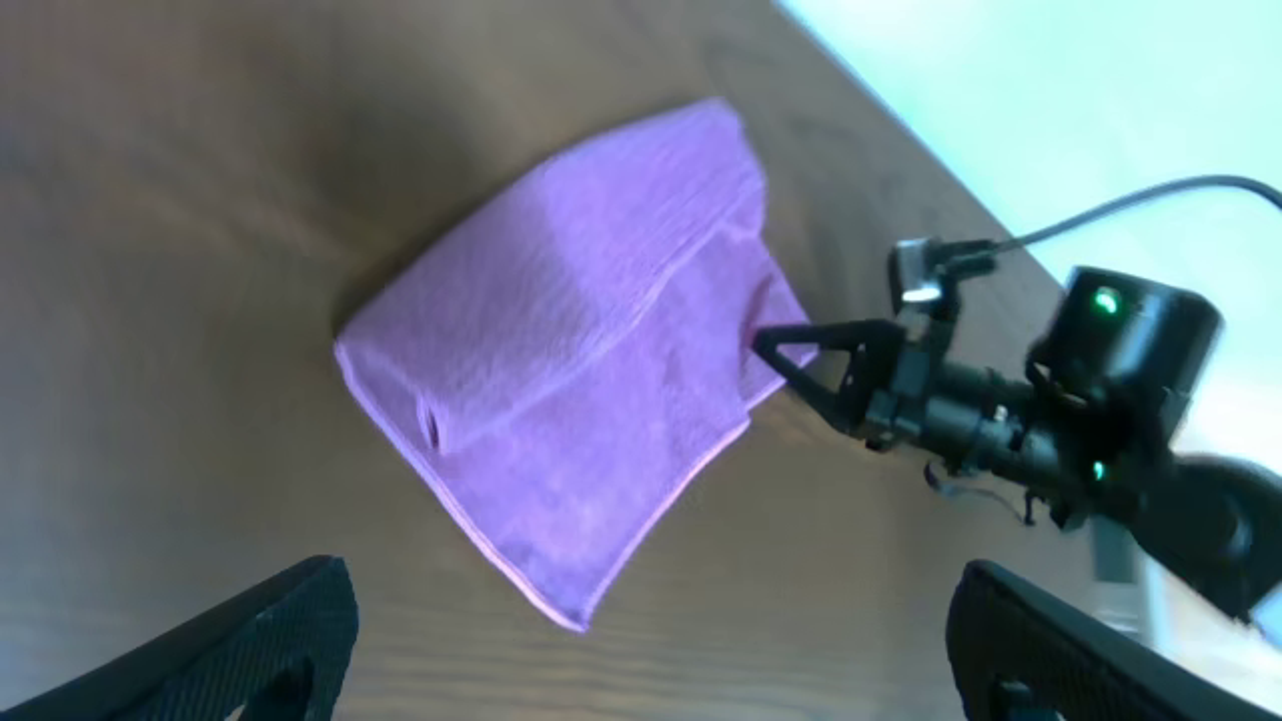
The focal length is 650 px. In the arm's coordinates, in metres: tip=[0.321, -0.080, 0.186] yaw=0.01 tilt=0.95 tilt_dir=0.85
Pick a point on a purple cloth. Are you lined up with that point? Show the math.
Purple cloth: pixel (553, 371)
Spot straight below the gripper: (268, 526)
Offset right in the image ~ 0.108 m
Offset up in the image ~ 0.069 m
Image right, in the arm's axes = (cos(yaw), sin(yaw)) = (cos(0.01), sin(0.01)) = (1.000, 0.010)
Image up, in the arm's axes = (-sin(yaw), cos(yaw)) = (-0.010, 1.000)
Move = offset right * image right + offset up * image up = 0.108 * (1.000, 0.010) + 0.069 * (-0.010, 1.000) = (0.107, 0.070) m
New position = tip + move = (0.321, -0.080) + (0.107, 0.070) = (0.428, -0.010) m
Length of the move = sqrt(0.107**2 + 0.070**2) = 0.128 m
Lined up (within 0.02 m)? 0.128 >= 0.02, so no
